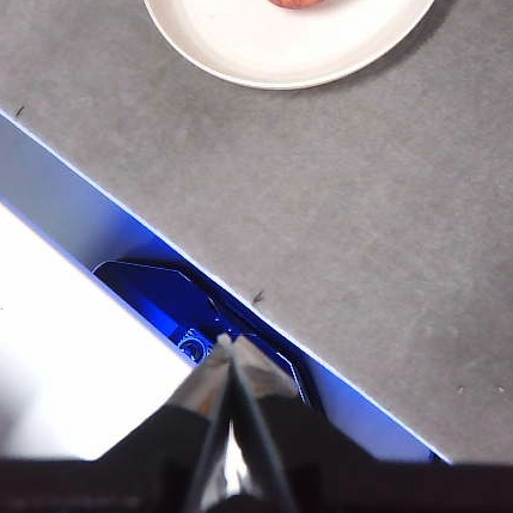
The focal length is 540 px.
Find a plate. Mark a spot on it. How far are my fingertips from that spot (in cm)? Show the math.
Where the fingertips would meet: pixel (232, 354), depth ≈ 13.4 cm
Plate: pixel (236, 31), depth ≈ 36.4 cm
Forward = object depth - fingertip depth = 36.4 - 13.4 = 23.0 cm
Right of the fingertips ≈ 0.2 cm
Down from the fingertips ≈ -17.3 cm
Distance = sqrt(forward^2 + right^2 + down^2) = sqrt(23.0^2 + 0.2^2 + (-17.3)^2) = 28.8 cm
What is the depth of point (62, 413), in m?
0.351
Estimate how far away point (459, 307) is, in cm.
31.5
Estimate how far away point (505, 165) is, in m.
0.322
